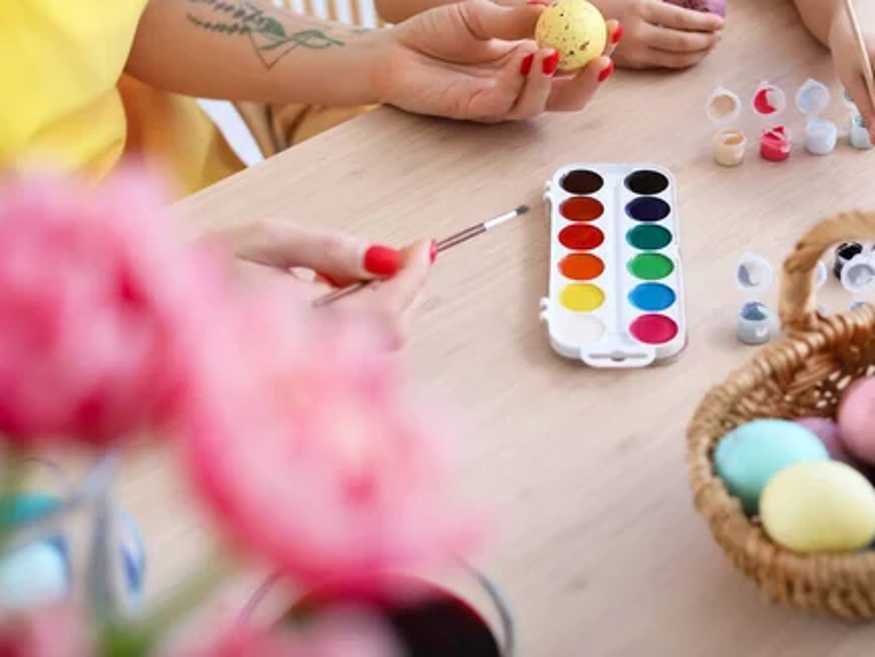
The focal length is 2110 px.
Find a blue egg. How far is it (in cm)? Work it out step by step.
Position in the image: (762, 457)
Endpoints: (720, 477), (813, 432)
Size in the image = sqrt((813 - 720)**2 + (477 - 432)**2) = 103 px
Physical size ~ 4.9 cm
Distance from the camera = focal length * physical size / size in the image = 2110 * 4.9 / 103 = 100.4 cm
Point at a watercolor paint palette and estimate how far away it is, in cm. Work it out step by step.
Position in the image: (614, 266)
Endpoints: (608, 165), (620, 366)
Size in the image = sqrt((620 - 608)**2 + (366 - 165)**2) = 201 px
Physical size ~ 11.7 cm
Distance from the camera = focal length * physical size / size in the image = 2110 * 11.7 / 201 = 122.8 cm
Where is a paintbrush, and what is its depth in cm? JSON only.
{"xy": [865, 65], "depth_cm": 133.8}
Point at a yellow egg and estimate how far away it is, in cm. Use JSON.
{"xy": [821, 509], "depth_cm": 96.3}
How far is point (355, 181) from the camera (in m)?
1.32
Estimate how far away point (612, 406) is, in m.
1.15
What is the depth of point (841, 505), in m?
0.96
